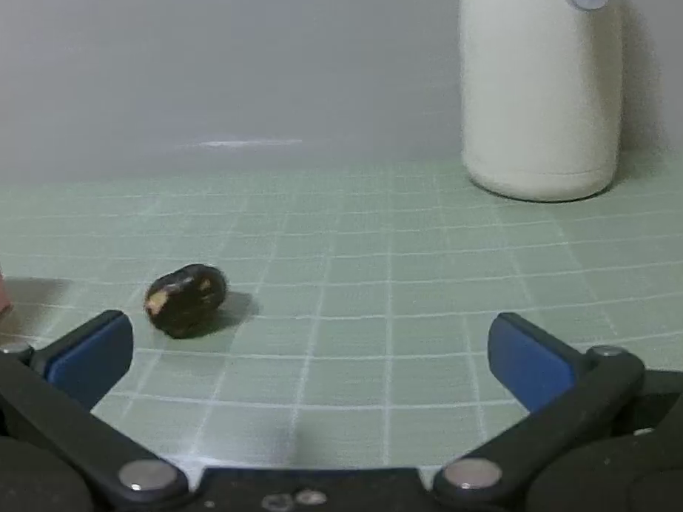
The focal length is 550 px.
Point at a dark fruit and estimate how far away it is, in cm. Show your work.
Pixel: (187, 300)
Endpoints: (149, 319), (227, 285)
Apparent size = sqrt((227 - 149)^2 + (319 - 285)^2) = 85 px
Physical size: about 4.3 cm
Distance from the camera = focal length * physical size / apparent size = 550 * 4.3 / 85 = 27.8 cm
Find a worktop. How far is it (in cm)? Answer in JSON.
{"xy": [474, 277], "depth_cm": 29.9}
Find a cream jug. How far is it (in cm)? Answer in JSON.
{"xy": [541, 84], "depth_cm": 34.9}
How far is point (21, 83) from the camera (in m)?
0.563
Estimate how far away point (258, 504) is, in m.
0.052
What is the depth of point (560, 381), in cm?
9.3
